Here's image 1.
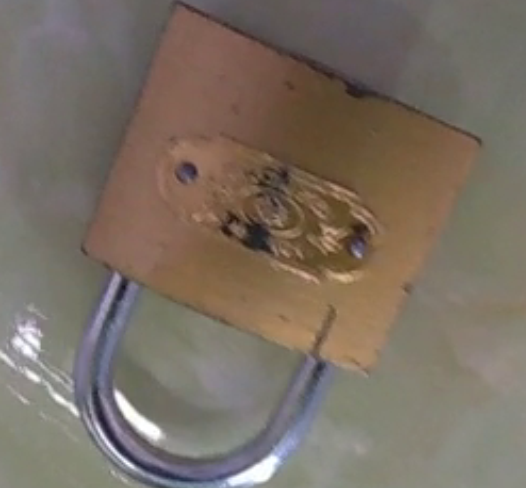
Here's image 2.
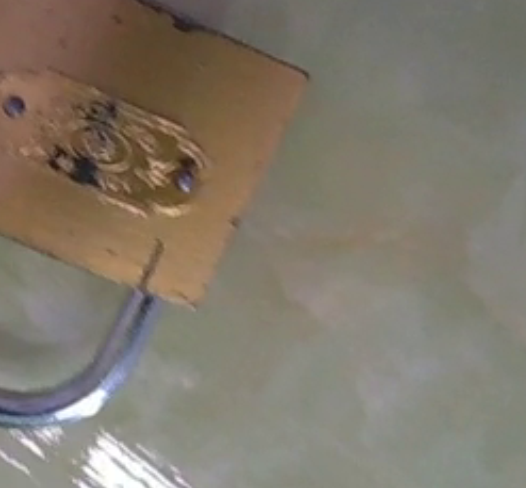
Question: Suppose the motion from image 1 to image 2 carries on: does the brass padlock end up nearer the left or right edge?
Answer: Left.

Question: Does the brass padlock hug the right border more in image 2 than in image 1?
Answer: No.

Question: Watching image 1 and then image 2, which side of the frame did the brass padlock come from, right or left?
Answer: Right.

